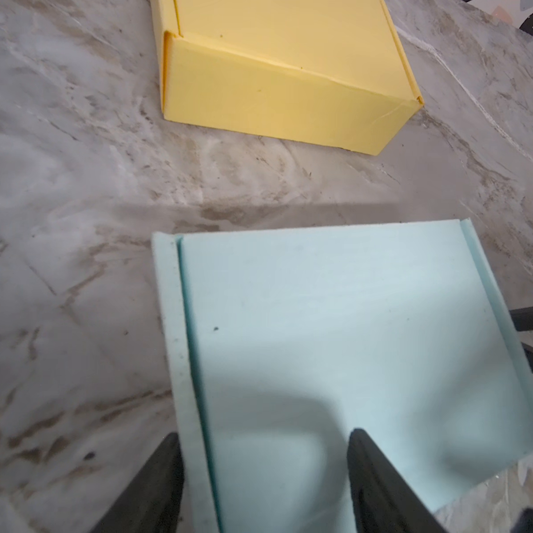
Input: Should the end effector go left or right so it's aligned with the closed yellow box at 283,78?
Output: right
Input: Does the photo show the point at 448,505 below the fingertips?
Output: yes
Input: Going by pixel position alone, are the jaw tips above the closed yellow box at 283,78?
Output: no
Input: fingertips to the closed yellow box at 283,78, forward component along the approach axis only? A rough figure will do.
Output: 11 cm
